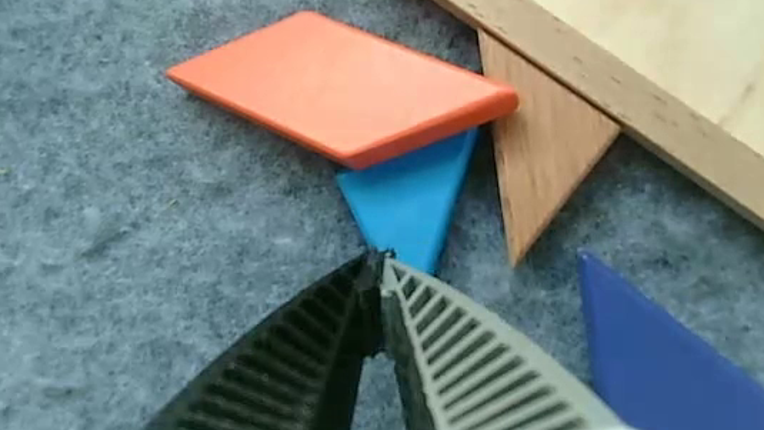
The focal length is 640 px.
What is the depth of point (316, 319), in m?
0.106
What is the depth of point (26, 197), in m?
0.147
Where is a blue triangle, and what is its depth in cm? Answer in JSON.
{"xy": [403, 197], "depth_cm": 12.5}
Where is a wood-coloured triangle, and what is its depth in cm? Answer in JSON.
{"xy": [557, 136], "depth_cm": 12.0}
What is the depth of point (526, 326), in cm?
12.8
